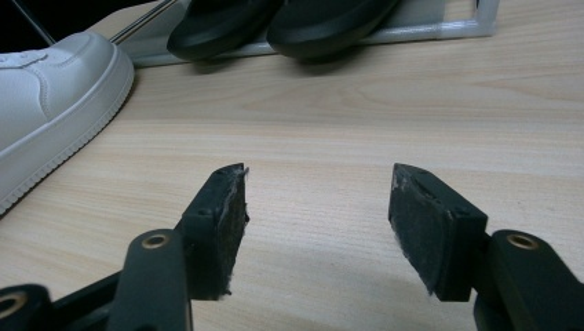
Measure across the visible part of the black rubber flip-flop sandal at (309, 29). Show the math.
True size ≈ 7.9 cm
Opposite edges: (267, 29), (373, 29)
Apparent size = 373 − 267 = 106 px
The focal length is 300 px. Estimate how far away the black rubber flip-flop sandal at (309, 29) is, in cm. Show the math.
Depth = focal length × true size ÷ apparent size = 300 × 7.9 ÷ 106 = 22.4 cm
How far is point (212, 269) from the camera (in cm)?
7.1
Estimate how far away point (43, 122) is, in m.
0.235
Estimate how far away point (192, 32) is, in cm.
27.0
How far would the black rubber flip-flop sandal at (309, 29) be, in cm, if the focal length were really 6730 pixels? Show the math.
Depth = focal length × true size ÷ apparent size = 6730 × 7.9 ÷ 106 = 501.6 cm
